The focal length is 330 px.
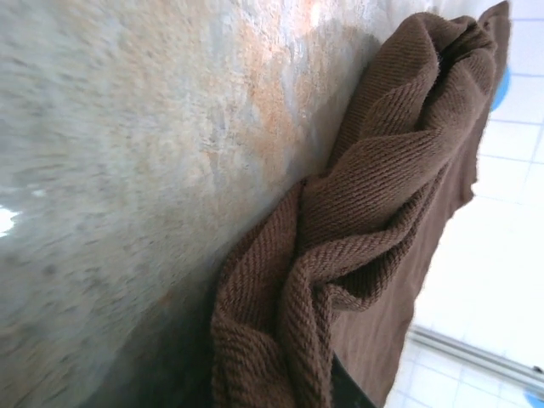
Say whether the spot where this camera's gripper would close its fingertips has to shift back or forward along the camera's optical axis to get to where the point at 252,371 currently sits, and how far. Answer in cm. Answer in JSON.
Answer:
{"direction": "back", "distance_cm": 3.6}

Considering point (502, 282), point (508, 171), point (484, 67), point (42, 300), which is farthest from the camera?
point (502, 282)

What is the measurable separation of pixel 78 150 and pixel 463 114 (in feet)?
0.377

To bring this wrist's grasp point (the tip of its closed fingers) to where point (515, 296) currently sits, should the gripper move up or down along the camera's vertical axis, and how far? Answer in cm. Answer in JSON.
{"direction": "down", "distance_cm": 14.3}

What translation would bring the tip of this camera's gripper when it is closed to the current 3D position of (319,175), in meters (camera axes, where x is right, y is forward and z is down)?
(0.014, 0.014, -0.043)

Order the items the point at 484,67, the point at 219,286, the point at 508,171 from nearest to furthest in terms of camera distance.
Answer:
1. the point at 219,286
2. the point at 484,67
3. the point at 508,171

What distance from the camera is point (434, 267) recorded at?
71.4cm

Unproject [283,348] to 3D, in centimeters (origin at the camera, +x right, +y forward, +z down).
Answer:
(0.3, 6.8, 2.9)

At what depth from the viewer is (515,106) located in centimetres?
46.7

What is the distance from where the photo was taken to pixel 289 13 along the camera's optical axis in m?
0.081

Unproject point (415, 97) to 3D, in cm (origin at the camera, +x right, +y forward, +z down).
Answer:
(4.6, 10.5, -3.5)

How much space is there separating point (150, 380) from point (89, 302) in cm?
2.6

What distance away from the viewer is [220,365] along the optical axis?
2.39 inches

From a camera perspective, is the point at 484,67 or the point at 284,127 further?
the point at 484,67

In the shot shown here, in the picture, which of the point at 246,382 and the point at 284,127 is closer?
the point at 246,382

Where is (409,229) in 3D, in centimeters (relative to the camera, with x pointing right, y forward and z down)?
(4.0, 9.6, 0.7)

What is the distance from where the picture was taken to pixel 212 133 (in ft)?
0.222

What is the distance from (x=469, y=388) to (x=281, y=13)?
0.936m

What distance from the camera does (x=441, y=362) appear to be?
2.651 ft

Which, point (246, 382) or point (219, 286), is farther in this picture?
point (219, 286)

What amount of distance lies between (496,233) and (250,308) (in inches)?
26.06

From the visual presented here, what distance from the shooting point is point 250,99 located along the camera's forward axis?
2.97 inches

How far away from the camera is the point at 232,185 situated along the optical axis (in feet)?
0.252

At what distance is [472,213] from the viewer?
598 mm

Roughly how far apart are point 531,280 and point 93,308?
2.515 feet

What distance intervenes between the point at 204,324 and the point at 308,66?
0.074m

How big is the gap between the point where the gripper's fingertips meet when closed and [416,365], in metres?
0.877
